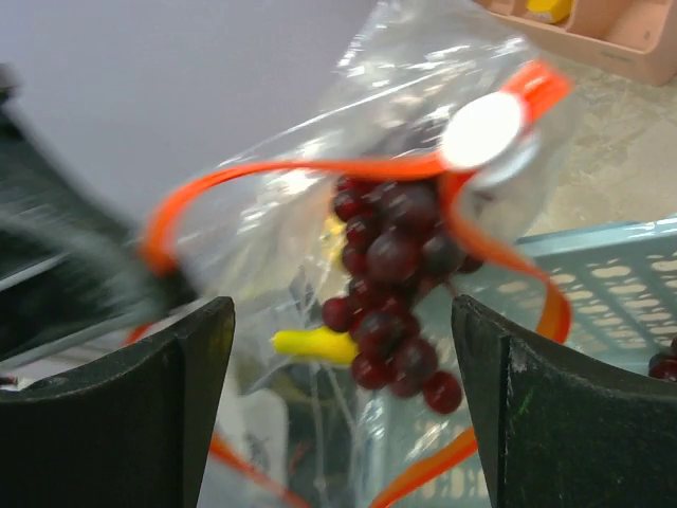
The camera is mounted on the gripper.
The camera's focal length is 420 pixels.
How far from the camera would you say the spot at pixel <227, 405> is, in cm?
39.3 centimeters from the camera.
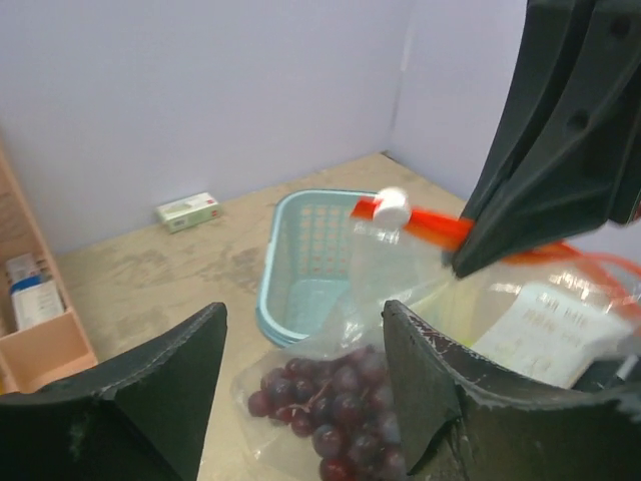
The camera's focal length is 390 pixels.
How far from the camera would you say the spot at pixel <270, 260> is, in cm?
48.6 centimeters from the camera.
